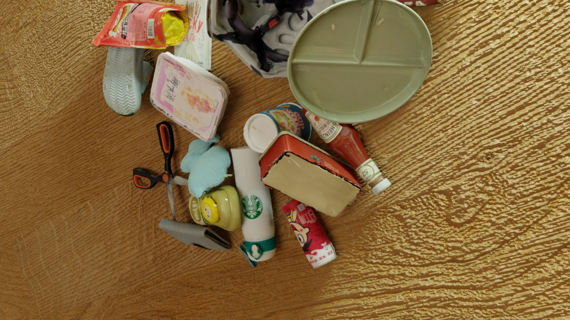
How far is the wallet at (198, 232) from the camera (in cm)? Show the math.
Endpoints: (160, 228), (228, 243)
Physical size ≈ 14.9 cm
Size in the image = sqrt((228 - 160)^2 + (243 - 228)^2) = 70 px
Focal length ≈ 490 px
Depth = focal length * physical size / size in the image = 490 * 14.9 / 70 = 104.3 cm
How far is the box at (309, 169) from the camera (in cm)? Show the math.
Endpoints: (263, 152), (354, 199)
Physical size ≈ 17.6 cm
Size in the image = sqrt((354 - 263)^2 + (199 - 152)^2) = 102 px
Depth = focal length * physical size / size in the image = 490 * 17.6 / 102 = 84.5 cm
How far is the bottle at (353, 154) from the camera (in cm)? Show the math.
Endpoints: (303, 108), (383, 191)
Physical size ≈ 20.4 cm
Size in the image = sqrt((383 - 303)^2 + (191 - 108)^2) = 115 px
Depth = focal length * physical size / size in the image = 490 * 20.4 / 115 = 86.9 cm
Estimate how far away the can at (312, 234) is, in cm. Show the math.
Endpoints: (292, 199), (326, 264)
Physical size ≈ 13.7 cm
Size in the image = sqrt((326 - 292)^2 + (264 - 199)^2) = 73 px
Depth = focal length * physical size / size in the image = 490 * 13.7 / 73 = 92.0 cm
